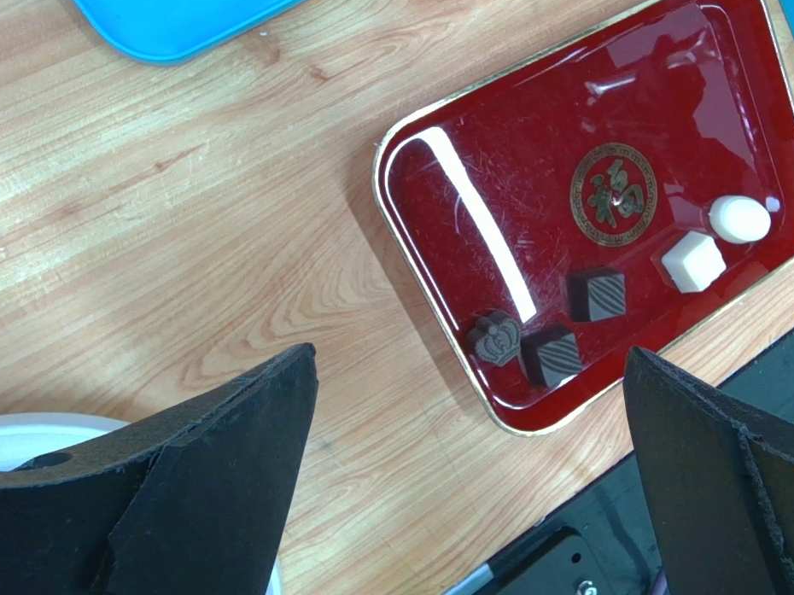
(1) If the dark cube at column 550, row 346 were pushed straight away from the white cube at column 693, row 263, which way would it move from the camera's view, right or left?
Solution: Left
(2) Would a sideways shift to the camera's left take the gripper away from or toward the white cube at column 693, row 263?
Solution: Away from
